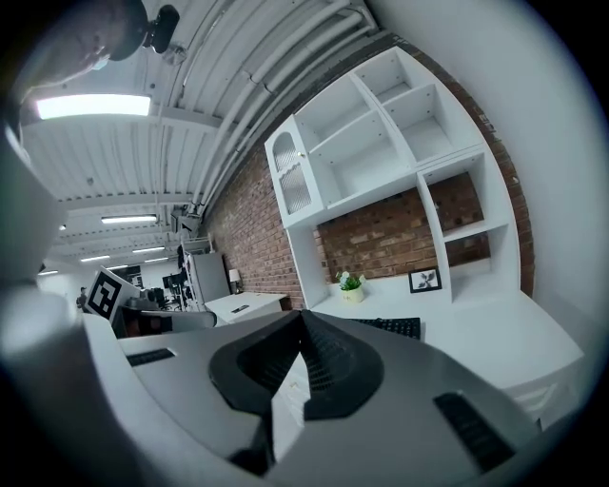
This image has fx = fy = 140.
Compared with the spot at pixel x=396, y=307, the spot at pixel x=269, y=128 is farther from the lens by 80.5 centimeters.
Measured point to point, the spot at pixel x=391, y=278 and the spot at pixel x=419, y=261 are 18.4 centimeters apart.
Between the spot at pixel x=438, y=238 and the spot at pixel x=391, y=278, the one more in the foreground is the spot at pixel x=438, y=238.
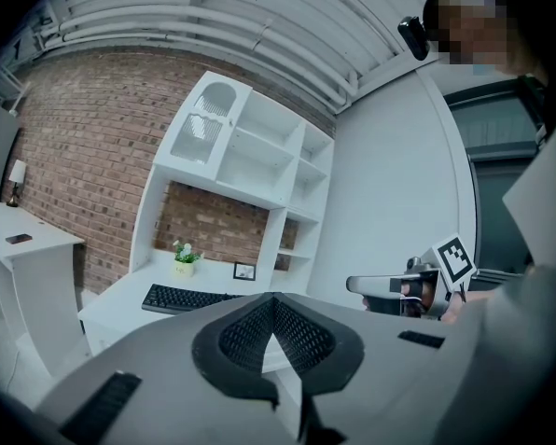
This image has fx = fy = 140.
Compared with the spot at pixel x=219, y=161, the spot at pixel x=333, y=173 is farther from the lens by 75.2 centimeters.
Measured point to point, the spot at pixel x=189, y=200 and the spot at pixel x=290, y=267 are 86.3 centimeters apart.
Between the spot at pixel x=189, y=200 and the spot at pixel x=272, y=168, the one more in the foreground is the spot at pixel x=189, y=200.
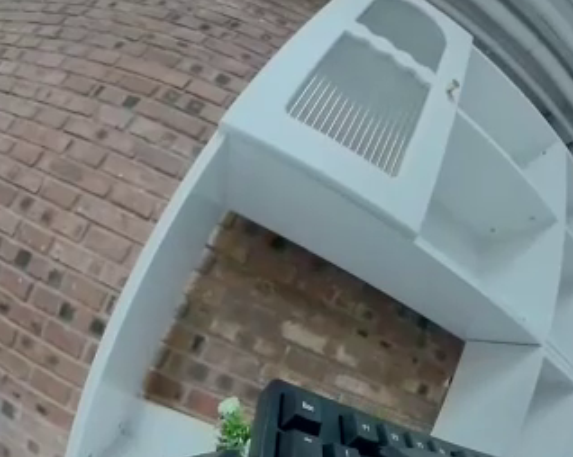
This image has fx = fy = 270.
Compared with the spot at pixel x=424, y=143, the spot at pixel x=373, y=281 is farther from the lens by 16.2 centimeters.
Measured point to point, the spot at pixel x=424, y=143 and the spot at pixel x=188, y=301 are 54.5 centimeters apart.
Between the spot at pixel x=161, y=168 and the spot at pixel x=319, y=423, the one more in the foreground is the spot at pixel x=319, y=423.
